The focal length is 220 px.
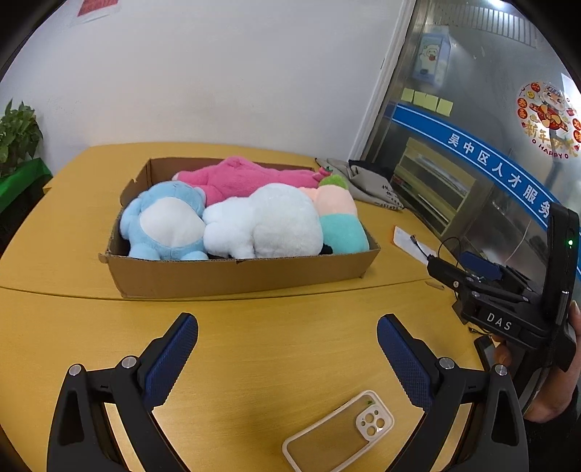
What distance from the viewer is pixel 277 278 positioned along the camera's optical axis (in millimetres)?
333

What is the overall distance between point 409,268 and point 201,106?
37.31 inches

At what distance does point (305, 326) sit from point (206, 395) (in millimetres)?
174

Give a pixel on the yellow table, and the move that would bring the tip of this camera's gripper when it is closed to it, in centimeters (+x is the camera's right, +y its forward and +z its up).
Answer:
(272,326), offset (-1.9, 17.4, -7.4)

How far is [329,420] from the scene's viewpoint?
212 millimetres

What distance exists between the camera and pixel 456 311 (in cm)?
43.0

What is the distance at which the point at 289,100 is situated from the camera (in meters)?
0.809

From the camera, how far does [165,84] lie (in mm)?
599

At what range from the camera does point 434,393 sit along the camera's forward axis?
52 mm

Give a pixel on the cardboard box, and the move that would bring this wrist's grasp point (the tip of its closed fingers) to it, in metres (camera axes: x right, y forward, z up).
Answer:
(239, 277), offset (-0.063, 0.169, -0.003)

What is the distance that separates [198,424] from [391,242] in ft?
2.040

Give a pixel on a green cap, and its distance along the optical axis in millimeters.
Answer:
[334,181], 411 millimeters

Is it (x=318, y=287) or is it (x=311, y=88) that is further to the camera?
(x=311, y=88)

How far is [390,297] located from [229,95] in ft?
2.988

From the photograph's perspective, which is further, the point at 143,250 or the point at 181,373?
the point at 143,250

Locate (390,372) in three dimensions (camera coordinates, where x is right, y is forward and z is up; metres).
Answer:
(0.163, 0.282, -0.191)

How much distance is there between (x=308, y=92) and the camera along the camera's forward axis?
2.629ft

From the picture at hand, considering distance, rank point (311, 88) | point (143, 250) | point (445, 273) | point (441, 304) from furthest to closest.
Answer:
point (311, 88)
point (441, 304)
point (143, 250)
point (445, 273)

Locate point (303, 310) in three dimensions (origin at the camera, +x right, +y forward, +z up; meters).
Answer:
(0.028, 0.340, -0.095)

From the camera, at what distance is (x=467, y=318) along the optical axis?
11.1 cm
